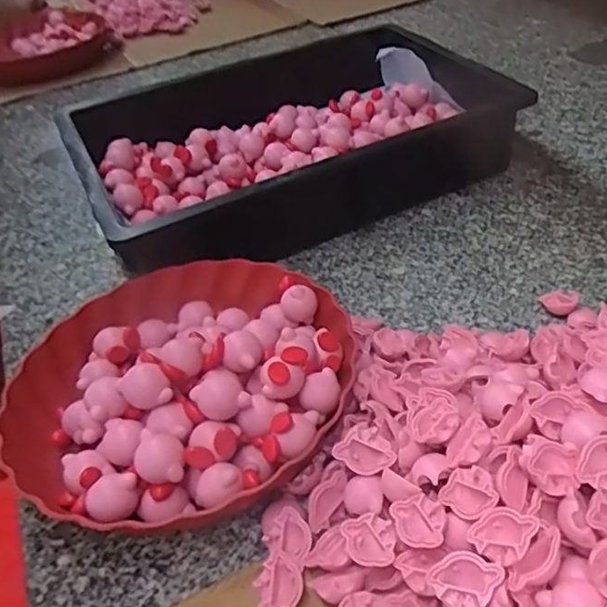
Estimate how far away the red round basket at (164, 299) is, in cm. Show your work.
Endpoints: (2, 397), (348, 397)
Physical size ≈ 25.3 cm
Size in pixels = 348 - 2 = 346 px
Focal length ≈ 620 px
Distance = focal length * physical size / size in pixels = 620 * 25.3 / 346 = 45.3 cm
